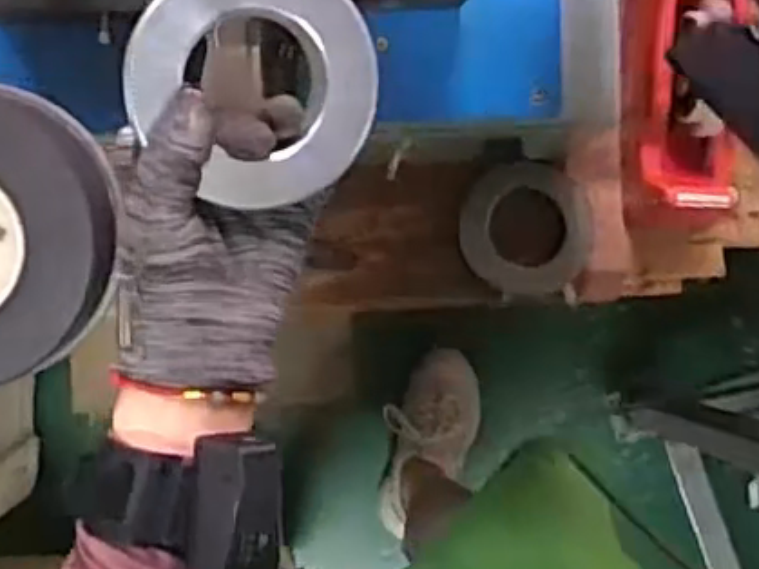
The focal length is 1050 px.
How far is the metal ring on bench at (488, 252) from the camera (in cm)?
84.2
